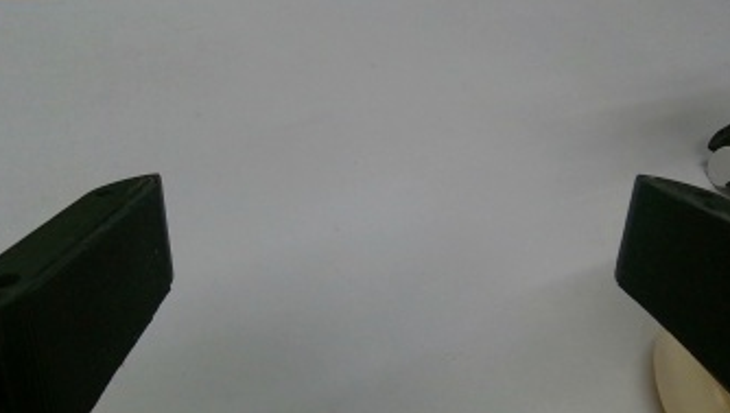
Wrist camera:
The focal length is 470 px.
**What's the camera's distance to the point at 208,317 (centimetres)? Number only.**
18.9

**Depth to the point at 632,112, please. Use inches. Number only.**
13.1

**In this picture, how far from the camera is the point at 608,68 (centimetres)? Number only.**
36.7

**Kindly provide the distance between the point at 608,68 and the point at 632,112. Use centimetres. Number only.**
5.3

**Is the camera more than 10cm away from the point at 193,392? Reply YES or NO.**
YES

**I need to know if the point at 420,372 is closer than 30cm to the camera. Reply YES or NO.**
YES

